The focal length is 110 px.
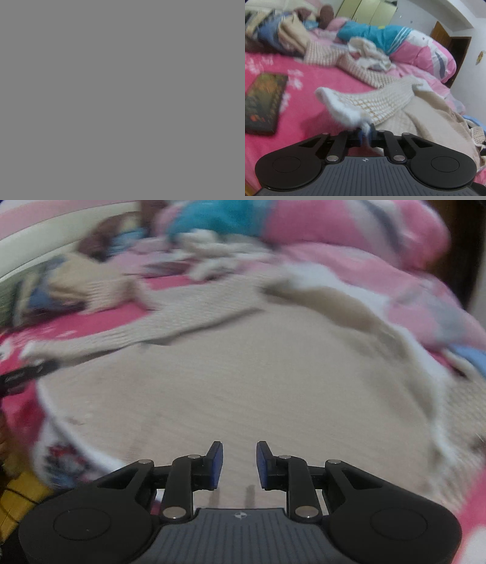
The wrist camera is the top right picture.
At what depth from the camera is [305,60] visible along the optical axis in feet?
1.062

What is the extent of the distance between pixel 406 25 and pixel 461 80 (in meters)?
1.686

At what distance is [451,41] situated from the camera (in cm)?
195.2

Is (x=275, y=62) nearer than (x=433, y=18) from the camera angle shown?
Yes

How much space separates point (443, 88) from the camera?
69.1 centimetres

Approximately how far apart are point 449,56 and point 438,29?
1884 mm

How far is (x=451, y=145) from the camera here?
0.252 metres

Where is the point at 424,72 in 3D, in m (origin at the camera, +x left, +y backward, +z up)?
(-0.432, -0.741, 0.201)

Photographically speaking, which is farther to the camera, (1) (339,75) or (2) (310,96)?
(1) (339,75)

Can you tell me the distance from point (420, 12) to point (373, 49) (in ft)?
8.159

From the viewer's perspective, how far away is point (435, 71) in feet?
2.448

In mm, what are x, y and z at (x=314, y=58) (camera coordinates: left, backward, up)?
(184, -342, 143)

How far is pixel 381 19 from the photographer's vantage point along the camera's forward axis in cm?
175.0

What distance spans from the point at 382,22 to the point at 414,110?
6.850 ft

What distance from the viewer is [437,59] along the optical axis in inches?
27.80

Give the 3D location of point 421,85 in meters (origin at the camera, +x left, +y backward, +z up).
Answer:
(-0.311, -0.574, 0.080)

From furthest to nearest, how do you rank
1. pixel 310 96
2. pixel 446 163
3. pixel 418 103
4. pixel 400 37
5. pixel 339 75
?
1. pixel 400 37
2. pixel 418 103
3. pixel 339 75
4. pixel 310 96
5. pixel 446 163

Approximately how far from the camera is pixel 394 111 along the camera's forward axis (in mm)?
251

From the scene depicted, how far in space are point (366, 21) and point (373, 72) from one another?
1865 mm

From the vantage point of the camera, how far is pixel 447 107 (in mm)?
501

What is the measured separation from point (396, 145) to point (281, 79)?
225 millimetres

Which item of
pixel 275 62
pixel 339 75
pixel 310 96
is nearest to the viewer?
pixel 310 96

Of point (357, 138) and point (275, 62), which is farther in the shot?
point (275, 62)
